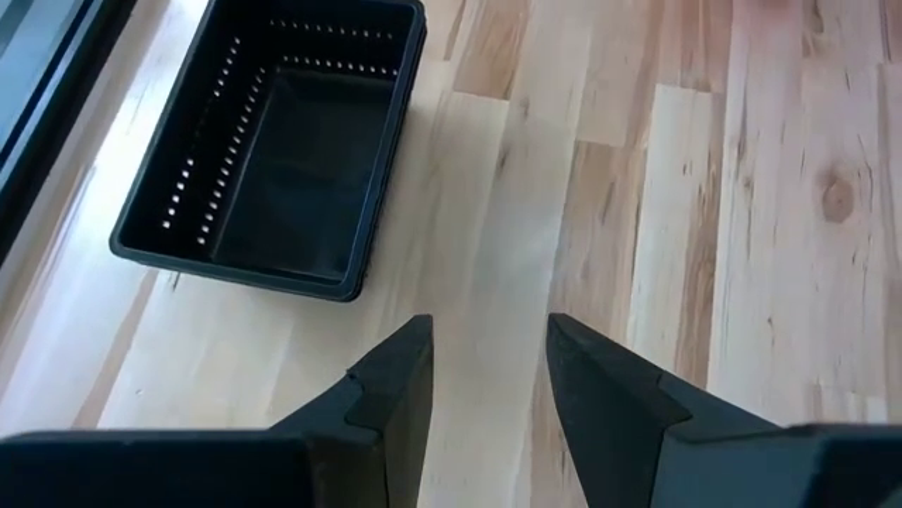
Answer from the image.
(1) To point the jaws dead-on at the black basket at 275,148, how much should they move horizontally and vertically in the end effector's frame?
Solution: 0.121 m to the left; 0.024 m up
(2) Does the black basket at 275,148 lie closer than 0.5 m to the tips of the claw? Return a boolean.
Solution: True
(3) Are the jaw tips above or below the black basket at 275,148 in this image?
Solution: Below
